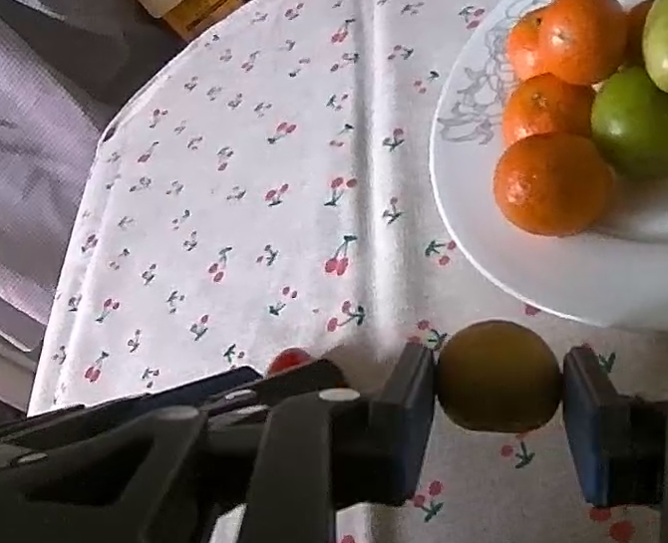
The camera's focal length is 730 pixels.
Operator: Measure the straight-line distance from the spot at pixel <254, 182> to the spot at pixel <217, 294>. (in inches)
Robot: Somewhere around 2.4 inches.
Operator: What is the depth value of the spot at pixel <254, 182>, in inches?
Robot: Approximately 13.9 inches.
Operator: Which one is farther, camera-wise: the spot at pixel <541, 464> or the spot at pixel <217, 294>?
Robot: The spot at pixel <217, 294>, by depth.
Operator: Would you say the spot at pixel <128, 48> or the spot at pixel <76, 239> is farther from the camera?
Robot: The spot at pixel <128, 48> is deeper.
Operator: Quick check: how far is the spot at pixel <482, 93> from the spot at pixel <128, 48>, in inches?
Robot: Around 18.9 inches, point to point.
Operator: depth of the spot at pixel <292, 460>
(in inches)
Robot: Roughly 3.3 inches from the viewpoint.
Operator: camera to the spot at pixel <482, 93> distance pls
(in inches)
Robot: Maybe 10.4 inches.
